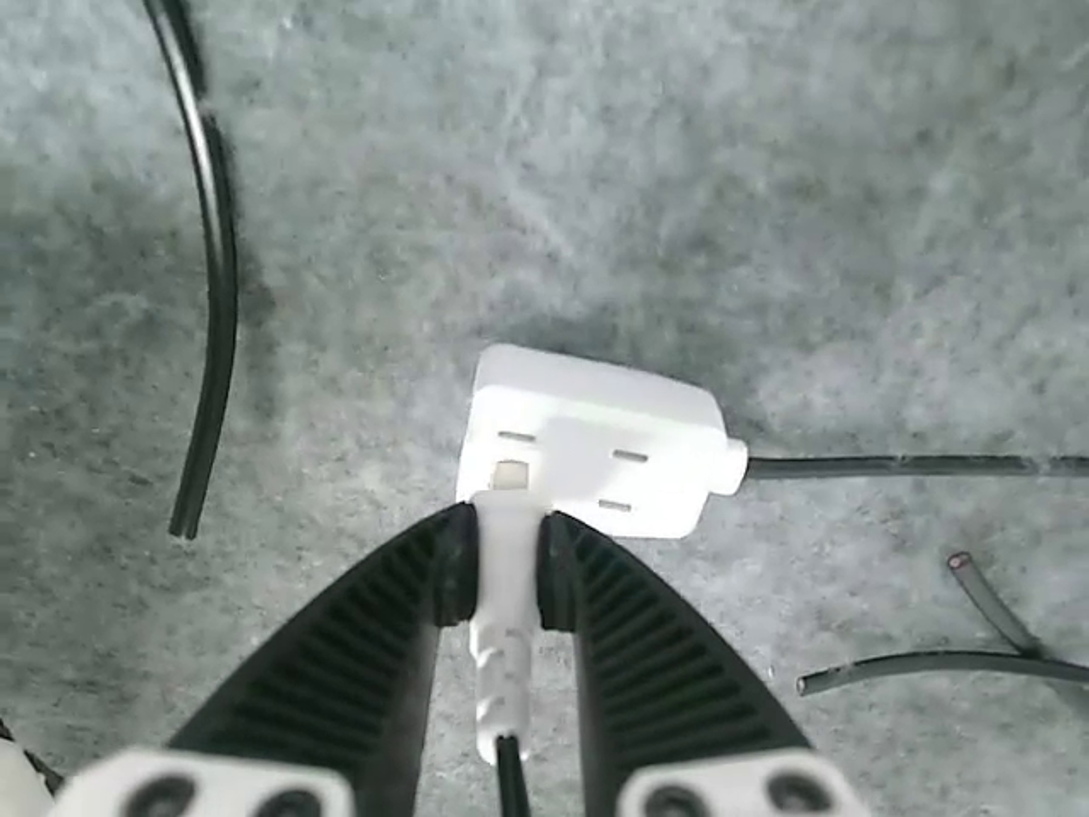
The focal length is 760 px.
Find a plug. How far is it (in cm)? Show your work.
Pixel: (625, 450)
Endpoints: (469, 418), (742, 478)
Size in the image = √((742 − 469)² + (478 − 418)²) = 280 px
True size ≈ 5.5 cm
Depth = focal length × true size / size in the image = 760 × 5.5 / 280 = 14.9 cm
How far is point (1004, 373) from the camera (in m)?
0.157
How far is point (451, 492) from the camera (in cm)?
17.1
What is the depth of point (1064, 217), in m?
0.141
